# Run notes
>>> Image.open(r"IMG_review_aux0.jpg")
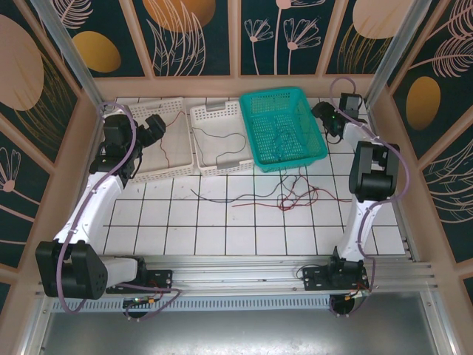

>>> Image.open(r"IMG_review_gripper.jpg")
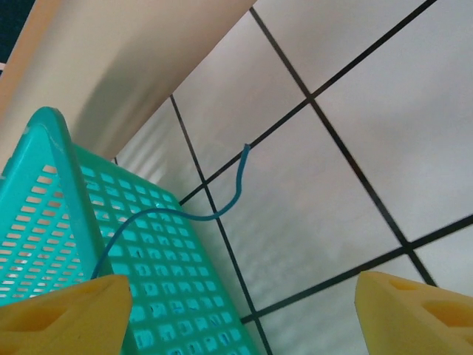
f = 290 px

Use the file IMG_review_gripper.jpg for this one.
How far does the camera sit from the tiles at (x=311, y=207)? Approximately 171 millimetres.
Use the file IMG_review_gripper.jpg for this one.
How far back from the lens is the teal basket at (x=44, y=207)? Approximately 214 millimetres.
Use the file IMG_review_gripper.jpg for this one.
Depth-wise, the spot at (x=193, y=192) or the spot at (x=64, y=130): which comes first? The spot at (x=64, y=130).
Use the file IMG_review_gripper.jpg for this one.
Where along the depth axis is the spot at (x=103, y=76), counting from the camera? Approximately 241 millimetres.
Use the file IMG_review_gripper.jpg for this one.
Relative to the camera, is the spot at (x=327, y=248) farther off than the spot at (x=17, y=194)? No.
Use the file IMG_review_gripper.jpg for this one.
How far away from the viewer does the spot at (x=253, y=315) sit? Approximately 184 millimetres.
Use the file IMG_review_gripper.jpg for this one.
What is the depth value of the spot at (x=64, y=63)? Approximately 221 millimetres.
